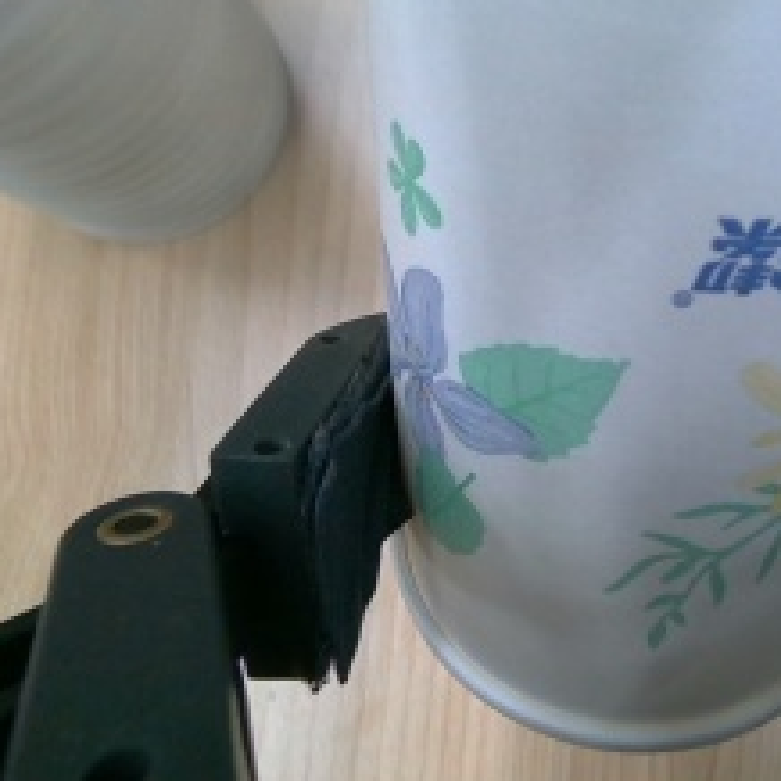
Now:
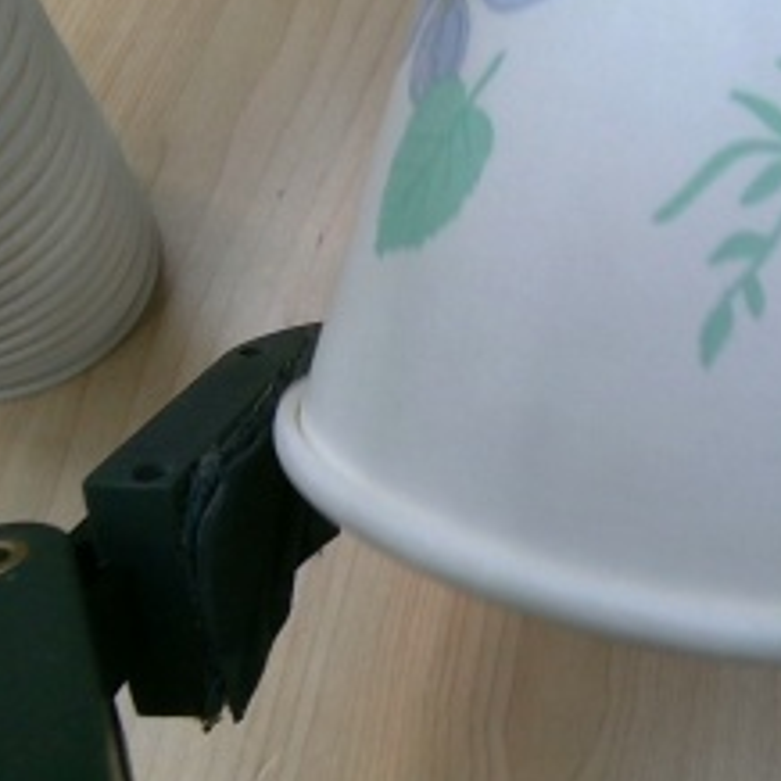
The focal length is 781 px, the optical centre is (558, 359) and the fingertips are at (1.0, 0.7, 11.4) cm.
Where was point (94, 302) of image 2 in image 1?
[241, 132]
